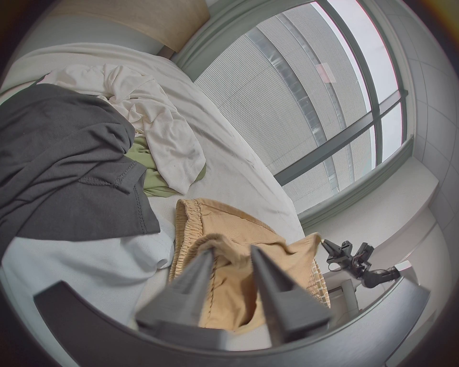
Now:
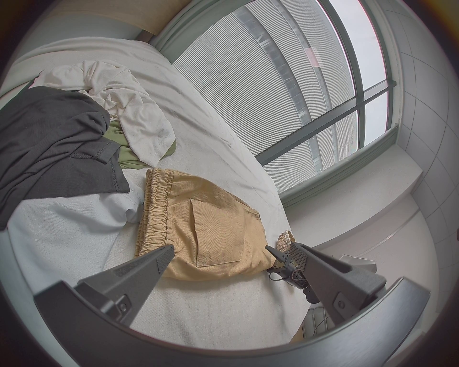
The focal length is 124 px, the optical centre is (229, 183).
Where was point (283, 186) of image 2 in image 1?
[301, 206]
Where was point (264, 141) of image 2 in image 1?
[283, 161]
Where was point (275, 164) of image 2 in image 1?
[292, 184]
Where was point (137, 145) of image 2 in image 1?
[166, 168]
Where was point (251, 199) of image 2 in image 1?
[277, 224]
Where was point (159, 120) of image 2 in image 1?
[189, 139]
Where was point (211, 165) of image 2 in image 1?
[240, 189]
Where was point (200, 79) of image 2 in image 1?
[221, 98]
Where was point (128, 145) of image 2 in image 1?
[155, 168]
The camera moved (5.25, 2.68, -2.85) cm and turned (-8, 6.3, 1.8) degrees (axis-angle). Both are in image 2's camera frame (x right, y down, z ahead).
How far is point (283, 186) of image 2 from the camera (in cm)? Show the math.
In image 1: (301, 206)
Lens distortion: too large to triangulate
Depth by eye ≈ 176.2 cm
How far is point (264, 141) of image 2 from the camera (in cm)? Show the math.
In image 1: (283, 161)
Lens distortion: small
Without the rotation = (283, 161) rotated by (8, -6.3, -1.8) degrees = (268, 142)
Parallax in x = 268 - 264 = 4 px, too small to triangulate
Depth by eye ≈ 137.8 cm
